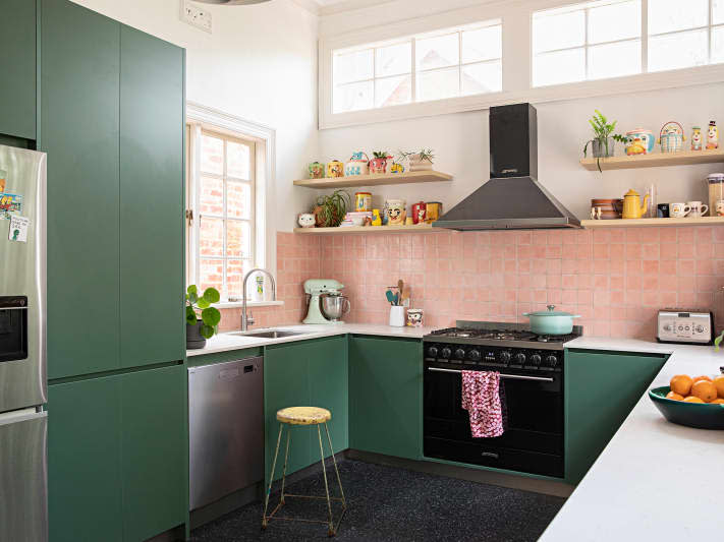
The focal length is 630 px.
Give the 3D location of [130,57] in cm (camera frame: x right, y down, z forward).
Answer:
(-98, -91, 269)

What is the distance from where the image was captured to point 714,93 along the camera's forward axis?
375 centimetres

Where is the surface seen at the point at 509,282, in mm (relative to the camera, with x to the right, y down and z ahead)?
(1005, 76, 4326)

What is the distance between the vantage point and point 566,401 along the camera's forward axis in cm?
356

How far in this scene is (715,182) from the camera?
3576 mm

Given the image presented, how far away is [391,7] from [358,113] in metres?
0.81

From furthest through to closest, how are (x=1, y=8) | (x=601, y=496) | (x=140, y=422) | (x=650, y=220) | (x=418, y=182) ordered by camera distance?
(x=418, y=182) > (x=650, y=220) > (x=140, y=422) > (x=1, y=8) > (x=601, y=496)

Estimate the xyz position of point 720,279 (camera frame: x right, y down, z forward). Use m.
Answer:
(2.10, 0.05, 3.73)

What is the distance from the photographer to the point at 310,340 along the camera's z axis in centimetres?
386

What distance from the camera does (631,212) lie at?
3741mm

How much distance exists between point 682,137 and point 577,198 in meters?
0.69

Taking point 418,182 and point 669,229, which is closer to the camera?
point 669,229

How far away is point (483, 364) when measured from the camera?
149 inches

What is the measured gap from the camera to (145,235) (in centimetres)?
276

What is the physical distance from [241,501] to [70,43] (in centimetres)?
238

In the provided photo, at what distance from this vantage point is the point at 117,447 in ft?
8.59

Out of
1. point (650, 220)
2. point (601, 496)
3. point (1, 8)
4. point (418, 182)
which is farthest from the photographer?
point (418, 182)

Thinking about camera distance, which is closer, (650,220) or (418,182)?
(650,220)

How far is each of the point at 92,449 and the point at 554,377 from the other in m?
2.41

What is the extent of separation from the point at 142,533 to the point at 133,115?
1.81m

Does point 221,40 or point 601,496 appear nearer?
point 601,496

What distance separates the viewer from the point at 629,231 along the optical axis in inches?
156

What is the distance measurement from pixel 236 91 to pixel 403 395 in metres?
2.25
